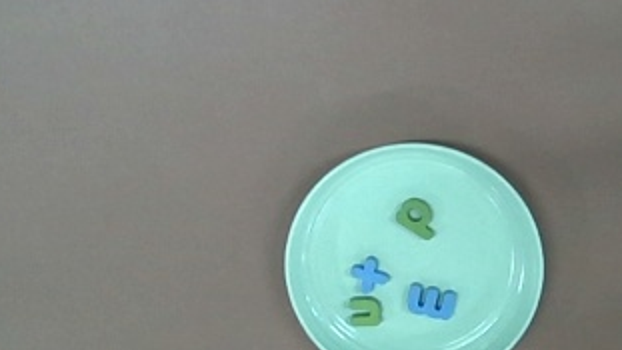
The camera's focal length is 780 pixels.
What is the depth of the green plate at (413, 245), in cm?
60.6
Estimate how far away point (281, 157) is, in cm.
61.8
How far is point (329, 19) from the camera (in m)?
0.595
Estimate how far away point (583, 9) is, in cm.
58.1
